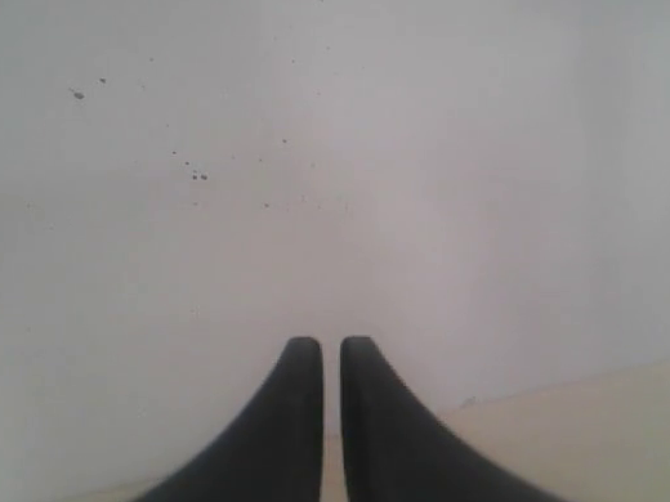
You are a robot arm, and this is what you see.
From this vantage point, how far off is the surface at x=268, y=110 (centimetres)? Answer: 57.2 centimetres
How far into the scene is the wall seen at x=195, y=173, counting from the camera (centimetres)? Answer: 56.3 centimetres
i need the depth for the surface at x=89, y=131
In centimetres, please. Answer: 53.2 centimetres
